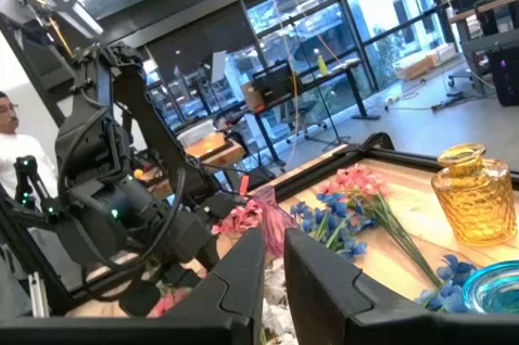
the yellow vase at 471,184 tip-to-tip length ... 10.8 centimeters.
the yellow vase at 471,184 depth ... 35.3 centimeters.
